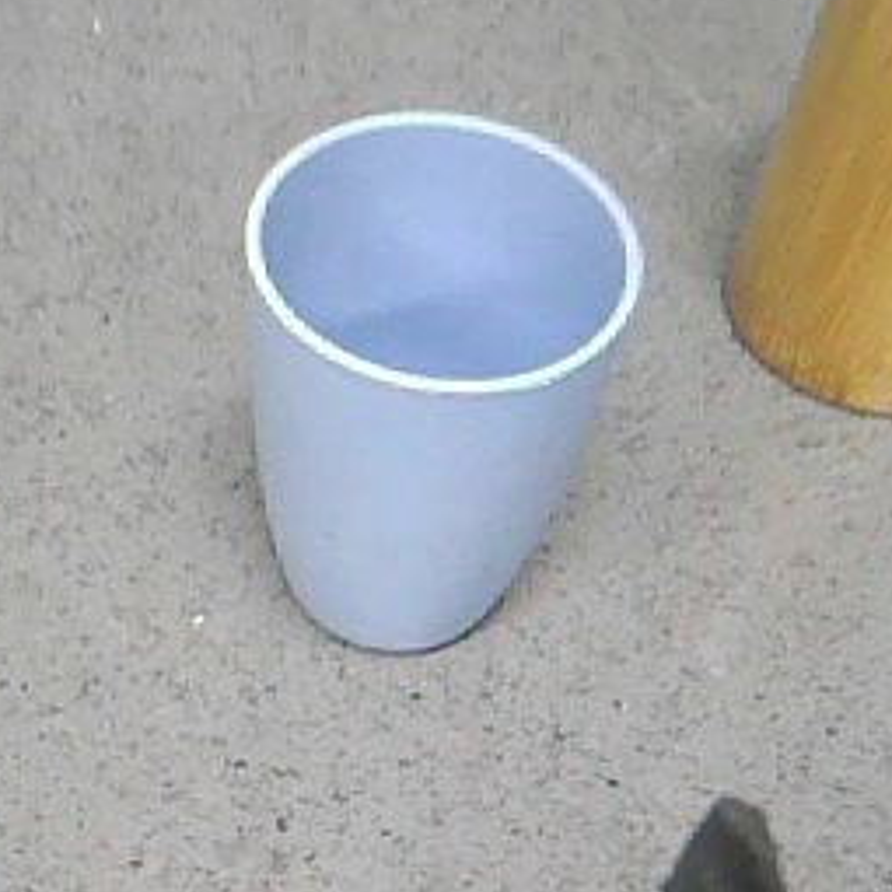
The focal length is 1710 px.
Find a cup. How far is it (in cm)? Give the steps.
Pixel: (449, 271)
Opposite edges: (444, 113), (444, 641)
Apparent span = 641 − 113 = 528 px
True span ≈ 11.8 cm
Distance from the camera = focal length × true span / apparent span = 1710 × 11.8 / 528 = 38.2 cm
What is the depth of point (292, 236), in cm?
35.6
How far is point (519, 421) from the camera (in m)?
0.326
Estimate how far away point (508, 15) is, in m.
0.564
